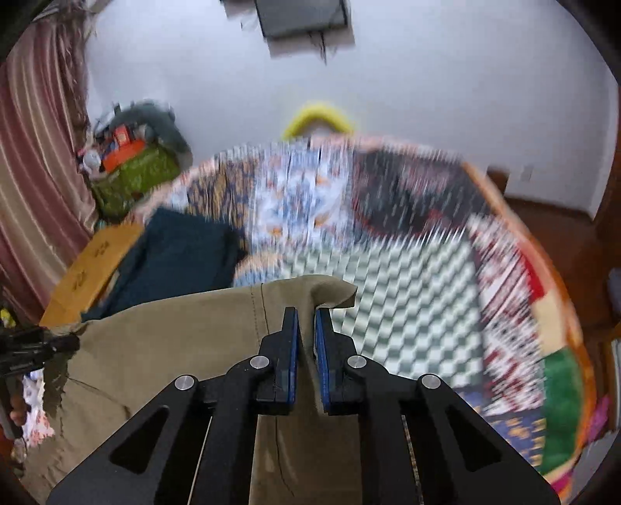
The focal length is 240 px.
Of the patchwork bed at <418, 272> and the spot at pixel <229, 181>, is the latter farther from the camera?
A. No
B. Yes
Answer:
B.
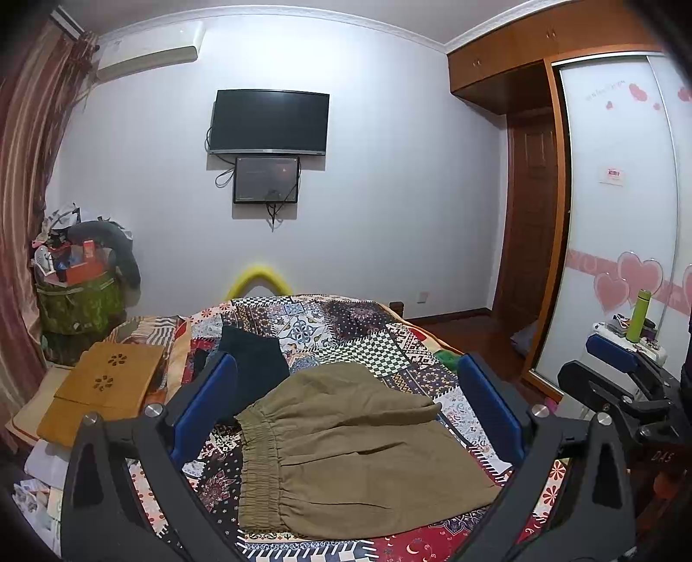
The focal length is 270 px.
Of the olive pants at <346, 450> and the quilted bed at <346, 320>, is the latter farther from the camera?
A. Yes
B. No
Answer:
A.
